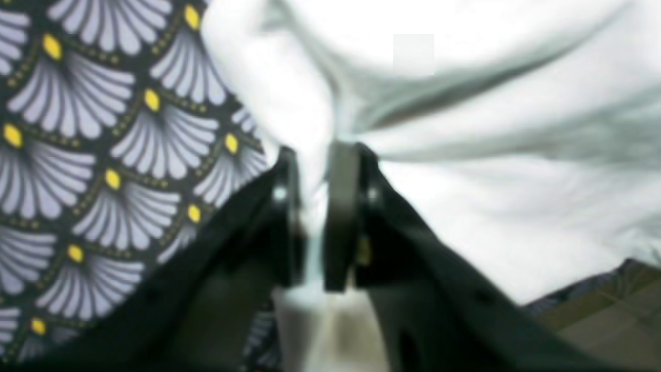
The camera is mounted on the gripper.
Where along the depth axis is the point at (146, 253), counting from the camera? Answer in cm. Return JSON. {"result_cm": 11.1}
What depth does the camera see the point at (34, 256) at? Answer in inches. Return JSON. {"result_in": 4.0}
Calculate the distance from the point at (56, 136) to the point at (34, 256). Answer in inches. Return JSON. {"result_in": 1.5}
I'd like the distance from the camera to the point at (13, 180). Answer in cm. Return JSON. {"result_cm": 9.5}
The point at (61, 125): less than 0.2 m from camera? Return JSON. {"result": true}
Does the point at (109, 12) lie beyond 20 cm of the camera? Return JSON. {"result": false}
